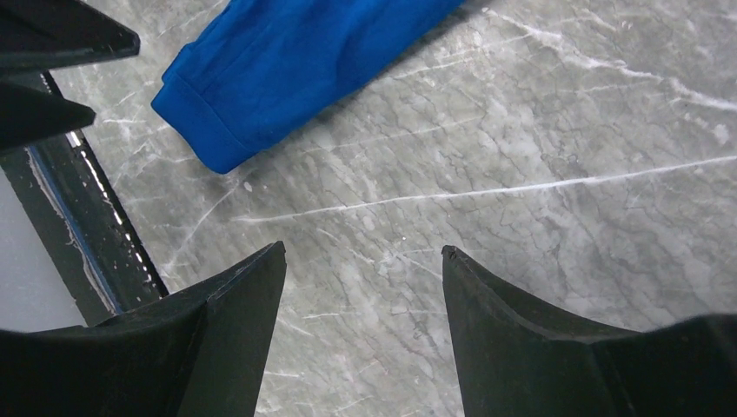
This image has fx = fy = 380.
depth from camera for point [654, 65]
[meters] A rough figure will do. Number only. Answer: 0.18
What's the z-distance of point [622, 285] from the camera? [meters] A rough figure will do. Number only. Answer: 0.20
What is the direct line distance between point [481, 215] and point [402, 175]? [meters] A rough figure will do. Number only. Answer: 0.05
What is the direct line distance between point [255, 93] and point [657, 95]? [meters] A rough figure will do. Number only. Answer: 0.22
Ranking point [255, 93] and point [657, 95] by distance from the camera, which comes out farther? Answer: point [255, 93]
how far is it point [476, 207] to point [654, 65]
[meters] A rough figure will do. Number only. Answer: 0.11
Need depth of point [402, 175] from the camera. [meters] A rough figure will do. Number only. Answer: 0.23
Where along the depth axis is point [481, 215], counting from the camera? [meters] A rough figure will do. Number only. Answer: 0.22
